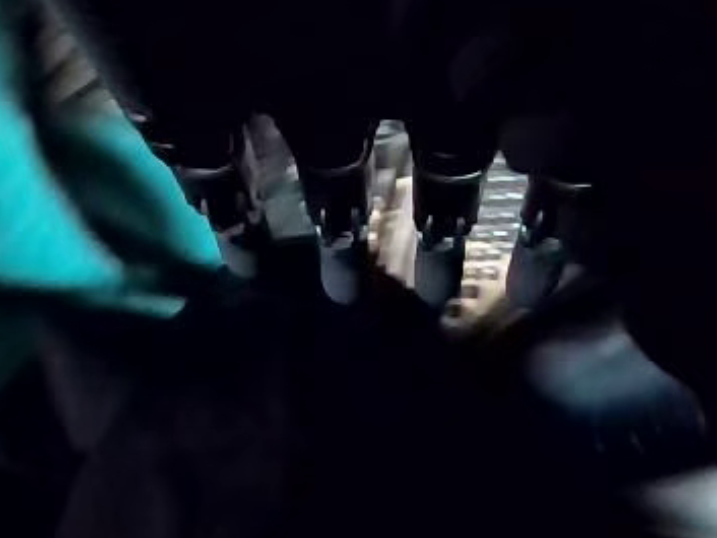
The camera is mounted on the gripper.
closer to camera (the spot at [486, 68] vs the spot at [366, 145]) ... the spot at [486, 68]
which nearer the spot at [395, 15] vs the spot at [407, 285] ... the spot at [395, 15]
sensor-to-spot at [386, 281] distance ... 15.4 centimeters
the spot at [55, 47] depth from viewpoint ... 15.6 centimeters
